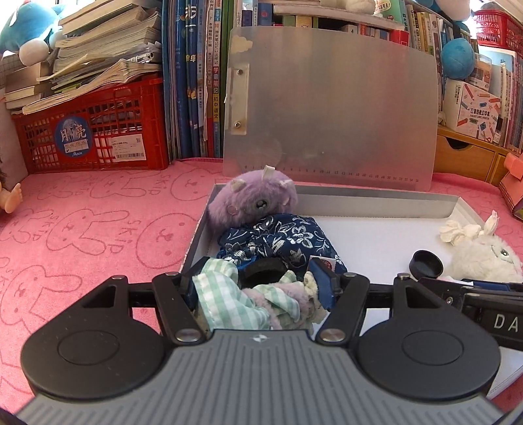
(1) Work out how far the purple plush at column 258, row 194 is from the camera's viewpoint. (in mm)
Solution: It's 185 millimeters away.
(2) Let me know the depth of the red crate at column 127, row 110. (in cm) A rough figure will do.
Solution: The depth is 30 centimeters.
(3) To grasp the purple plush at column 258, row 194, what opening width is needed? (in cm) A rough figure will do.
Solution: I'd say 4 centimeters.
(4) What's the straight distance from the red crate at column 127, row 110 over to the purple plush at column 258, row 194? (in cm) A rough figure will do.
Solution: I get 26 centimeters.
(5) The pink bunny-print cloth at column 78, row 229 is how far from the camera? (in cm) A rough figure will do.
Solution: Its depth is about 22 centimeters.
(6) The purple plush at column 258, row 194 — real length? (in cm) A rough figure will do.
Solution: That's around 7 centimeters.
